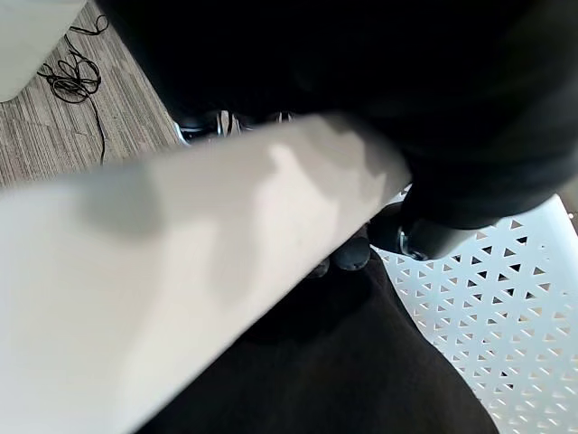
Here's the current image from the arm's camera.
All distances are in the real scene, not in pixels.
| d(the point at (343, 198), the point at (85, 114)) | 111.3 cm |
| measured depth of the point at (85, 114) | 88.0 cm |
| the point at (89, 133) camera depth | 86.4 cm |
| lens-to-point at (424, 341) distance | 10.3 cm |
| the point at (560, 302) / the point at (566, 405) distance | 7.9 cm |
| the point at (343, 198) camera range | 6.7 cm |
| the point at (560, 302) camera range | 16.5 cm |
